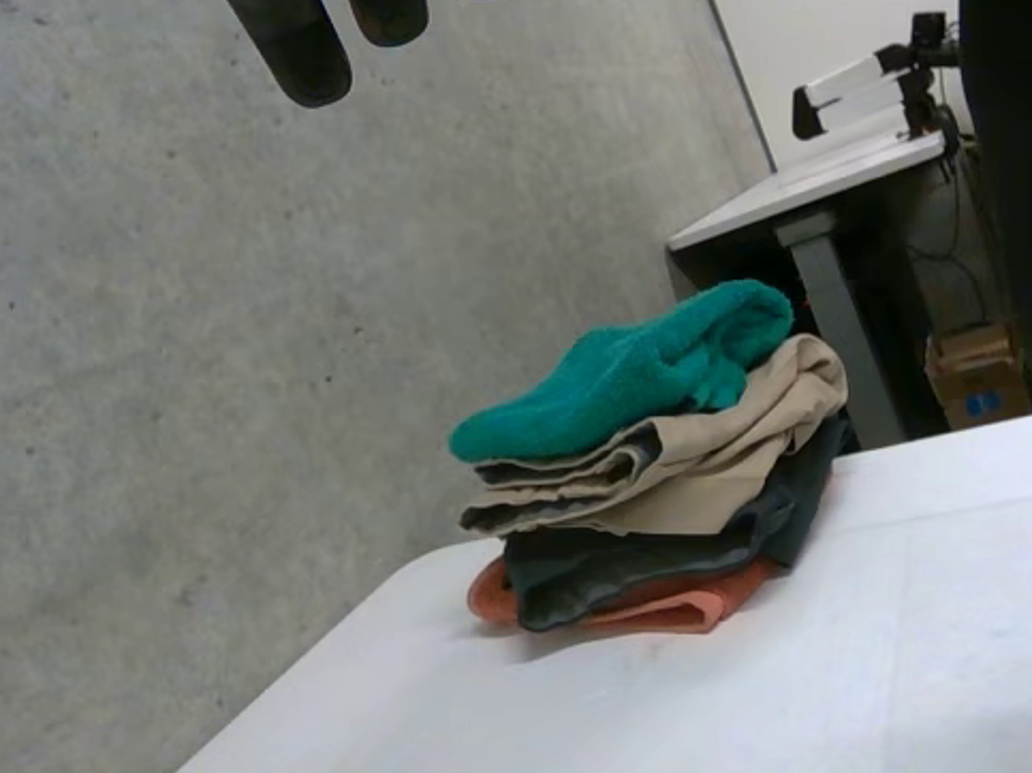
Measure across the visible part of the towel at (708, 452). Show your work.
Actual size ~ 25.3 cm
Edges: (523, 530), (844, 397)
Apparent size = sqrt((844 - 523)**2 + (530 - 397)**2) = 347 px
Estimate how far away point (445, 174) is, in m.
1.165
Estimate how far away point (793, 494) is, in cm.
55.1
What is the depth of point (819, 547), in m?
0.562
